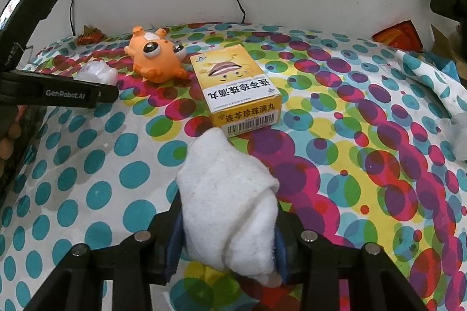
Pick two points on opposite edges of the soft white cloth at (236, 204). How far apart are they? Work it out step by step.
Actual size ≈ 4.1 cm
Opposite edges: (181, 202), (277, 207)
Size in pixels = √((277 − 181)² + (207 − 202)²) = 96 px
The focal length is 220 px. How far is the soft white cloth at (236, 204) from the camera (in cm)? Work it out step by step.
Distance from the camera = focal length × actual size ÷ size in pixels = 220 × 4.1 ÷ 96 = 9.4 cm
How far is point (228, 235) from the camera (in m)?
0.078
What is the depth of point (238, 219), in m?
0.081
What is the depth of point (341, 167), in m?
0.136
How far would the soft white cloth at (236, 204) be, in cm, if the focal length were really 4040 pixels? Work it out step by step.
Distance from the camera = focal length × actual size ÷ size in pixels = 4040 × 4.1 ÷ 96 = 172.5 cm
